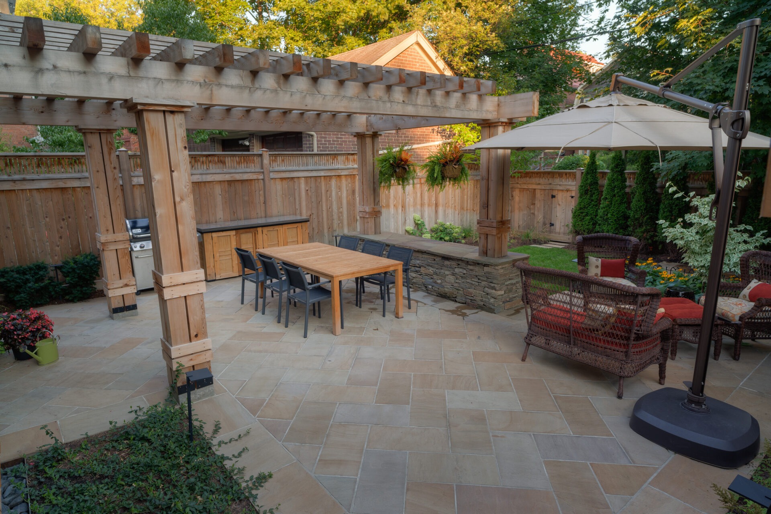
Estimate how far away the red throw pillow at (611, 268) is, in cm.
538.3
